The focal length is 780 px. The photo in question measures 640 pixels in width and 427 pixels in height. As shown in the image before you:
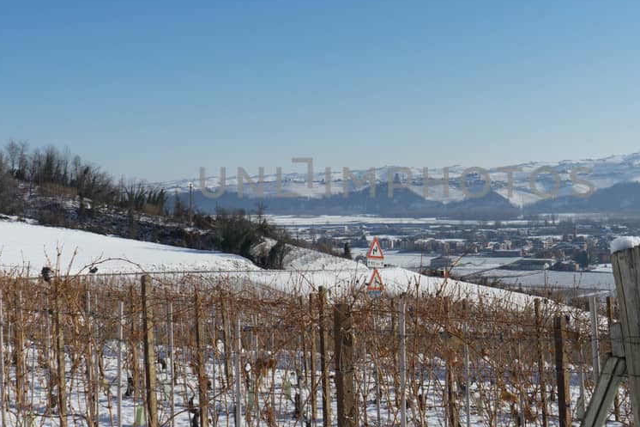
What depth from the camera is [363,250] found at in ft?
141

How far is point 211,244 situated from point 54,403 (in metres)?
28.8

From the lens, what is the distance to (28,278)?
47.7 feet

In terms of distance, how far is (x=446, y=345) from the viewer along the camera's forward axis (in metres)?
7.03

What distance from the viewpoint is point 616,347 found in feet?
8.03

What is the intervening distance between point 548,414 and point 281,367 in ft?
22.4

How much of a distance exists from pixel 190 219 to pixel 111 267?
14.8 m

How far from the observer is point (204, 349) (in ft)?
30.5

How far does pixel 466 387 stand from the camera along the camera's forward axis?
19.3 ft

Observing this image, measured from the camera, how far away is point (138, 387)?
30.2 ft

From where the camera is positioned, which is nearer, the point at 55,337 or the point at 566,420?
the point at 566,420

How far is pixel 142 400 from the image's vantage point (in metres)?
8.24

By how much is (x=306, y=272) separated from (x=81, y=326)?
11281 millimetres

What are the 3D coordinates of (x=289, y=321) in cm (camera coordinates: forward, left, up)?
(895, 32, -121)

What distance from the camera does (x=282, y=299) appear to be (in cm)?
1520

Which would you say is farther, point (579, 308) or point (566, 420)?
point (579, 308)

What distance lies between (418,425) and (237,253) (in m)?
29.1

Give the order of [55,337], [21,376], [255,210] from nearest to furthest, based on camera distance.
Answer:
1. [21,376]
2. [55,337]
3. [255,210]

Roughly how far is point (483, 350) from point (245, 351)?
2.72m

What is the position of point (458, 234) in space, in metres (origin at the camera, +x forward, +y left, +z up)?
(33.68, -6.07, -0.90)

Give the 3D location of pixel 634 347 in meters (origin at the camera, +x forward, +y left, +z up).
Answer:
(2.29, -0.95, -0.40)

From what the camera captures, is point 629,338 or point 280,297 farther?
point 280,297

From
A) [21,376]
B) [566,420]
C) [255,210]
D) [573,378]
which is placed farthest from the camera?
[255,210]
